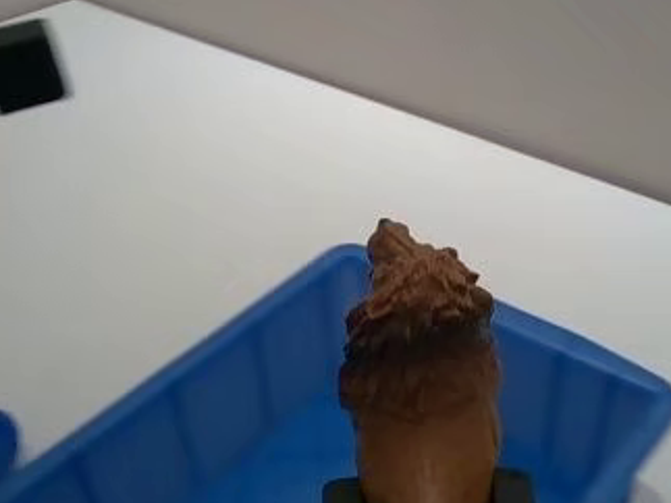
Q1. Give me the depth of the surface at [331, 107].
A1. Maybe 68.6 centimetres.

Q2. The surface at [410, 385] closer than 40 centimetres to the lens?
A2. yes

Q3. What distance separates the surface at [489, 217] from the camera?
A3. It's roughly 54.1 centimetres from the lens.

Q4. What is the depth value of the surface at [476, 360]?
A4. Maybe 16.0 centimetres.

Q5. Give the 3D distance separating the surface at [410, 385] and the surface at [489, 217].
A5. I get 39.5 centimetres.

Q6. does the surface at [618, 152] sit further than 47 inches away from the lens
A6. no

